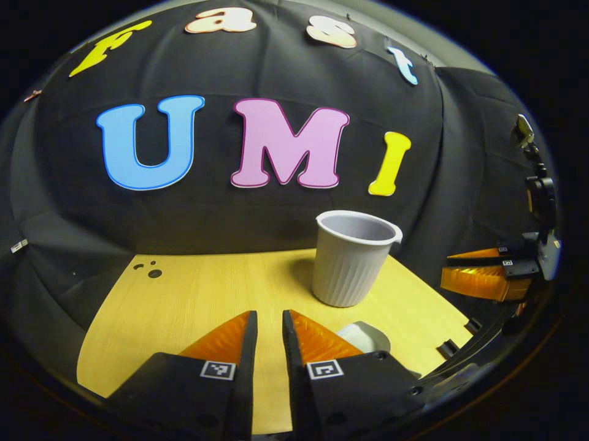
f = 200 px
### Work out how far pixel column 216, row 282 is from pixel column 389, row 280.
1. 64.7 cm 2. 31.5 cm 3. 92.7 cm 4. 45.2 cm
1

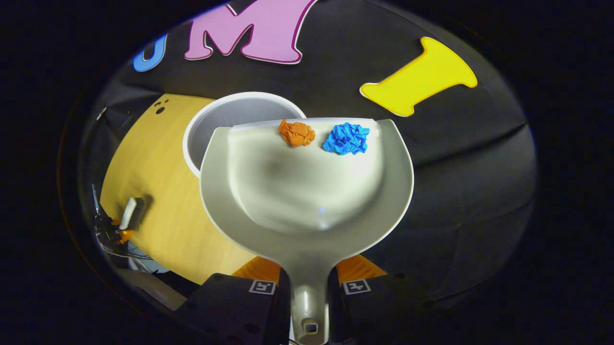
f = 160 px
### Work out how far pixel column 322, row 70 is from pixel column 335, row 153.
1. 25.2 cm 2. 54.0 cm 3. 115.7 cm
1

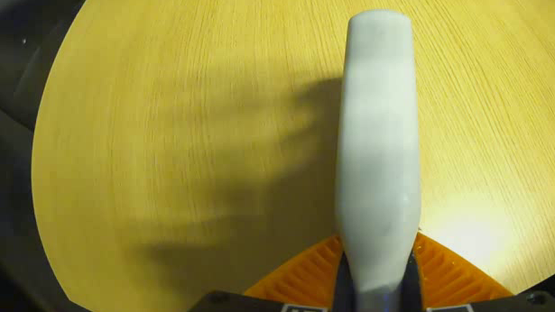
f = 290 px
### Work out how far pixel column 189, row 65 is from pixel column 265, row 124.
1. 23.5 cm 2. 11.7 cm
2

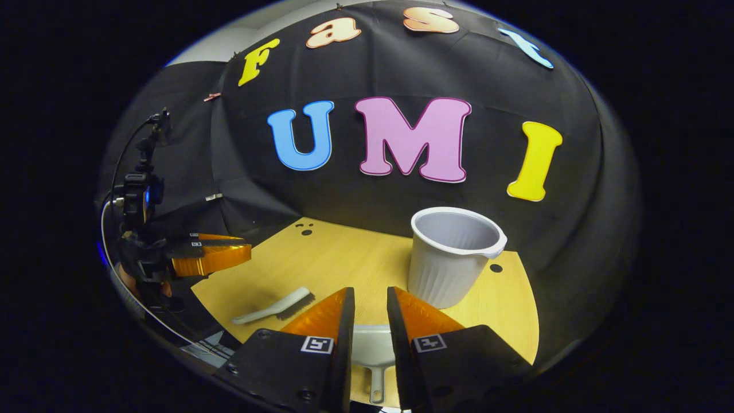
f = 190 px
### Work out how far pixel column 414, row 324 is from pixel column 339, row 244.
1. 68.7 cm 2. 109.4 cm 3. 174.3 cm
1

